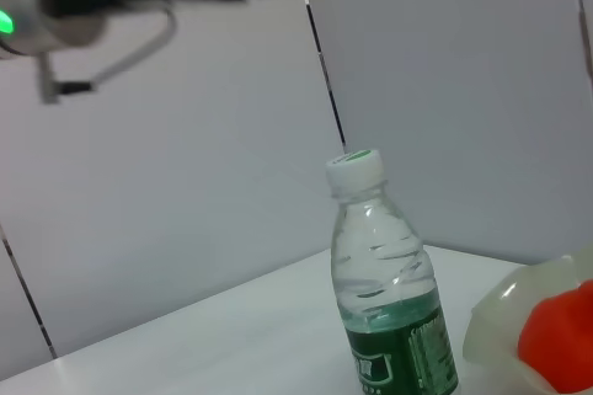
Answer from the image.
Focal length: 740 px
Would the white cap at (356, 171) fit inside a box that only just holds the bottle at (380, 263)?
yes
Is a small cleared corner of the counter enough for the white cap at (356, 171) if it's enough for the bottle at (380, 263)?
yes
